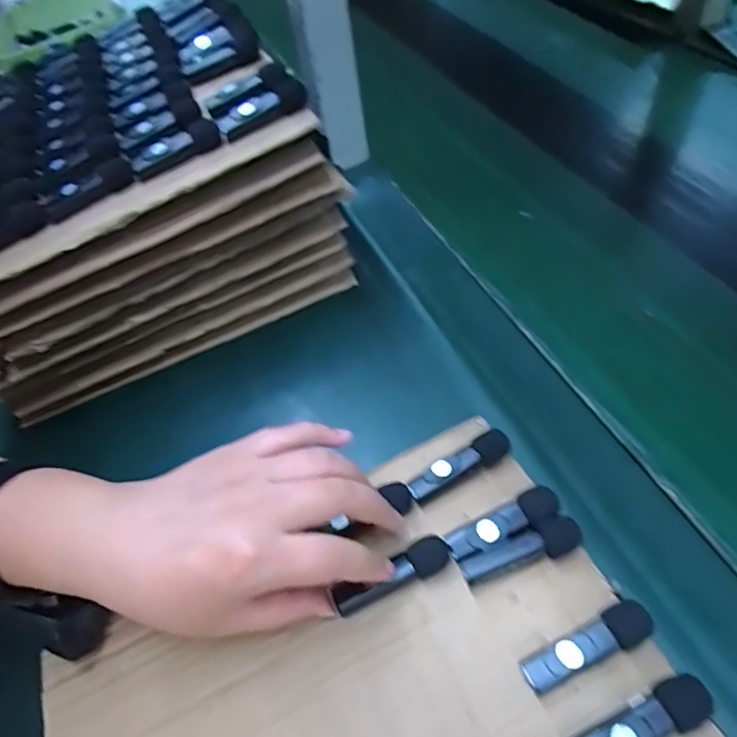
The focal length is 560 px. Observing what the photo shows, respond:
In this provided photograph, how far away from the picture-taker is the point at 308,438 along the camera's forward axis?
0.297 m

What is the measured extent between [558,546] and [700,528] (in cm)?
10.2

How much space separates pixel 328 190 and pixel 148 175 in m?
0.125

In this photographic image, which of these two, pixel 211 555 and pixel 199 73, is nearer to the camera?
pixel 211 555

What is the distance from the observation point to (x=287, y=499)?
0.261 meters

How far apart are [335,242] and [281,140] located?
0.309 feet

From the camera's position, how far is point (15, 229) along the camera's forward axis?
36.8cm

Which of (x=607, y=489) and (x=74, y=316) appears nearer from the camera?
(x=607, y=489)

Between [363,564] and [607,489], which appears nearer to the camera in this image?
[363,564]

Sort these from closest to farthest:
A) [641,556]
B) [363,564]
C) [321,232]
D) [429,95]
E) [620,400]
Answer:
[363,564] < [641,556] < [620,400] < [321,232] < [429,95]

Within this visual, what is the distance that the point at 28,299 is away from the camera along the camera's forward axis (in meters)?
0.377

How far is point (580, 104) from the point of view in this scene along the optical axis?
2.611 ft

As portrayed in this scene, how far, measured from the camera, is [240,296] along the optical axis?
1.464ft

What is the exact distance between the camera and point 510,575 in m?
0.301

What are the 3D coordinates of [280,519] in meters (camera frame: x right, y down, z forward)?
(-0.040, 0.068, 0.253)

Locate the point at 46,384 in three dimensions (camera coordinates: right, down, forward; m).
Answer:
(-0.249, 0.012, 0.425)

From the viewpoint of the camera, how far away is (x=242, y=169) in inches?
14.75

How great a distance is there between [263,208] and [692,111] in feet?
2.103

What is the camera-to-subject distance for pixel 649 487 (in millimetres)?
352

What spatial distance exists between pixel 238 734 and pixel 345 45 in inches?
19.97

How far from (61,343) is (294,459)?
0.236 meters

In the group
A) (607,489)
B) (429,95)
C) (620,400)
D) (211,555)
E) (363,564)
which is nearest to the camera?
(211,555)

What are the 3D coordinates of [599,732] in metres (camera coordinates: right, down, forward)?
(0.099, 0.155, 0.245)
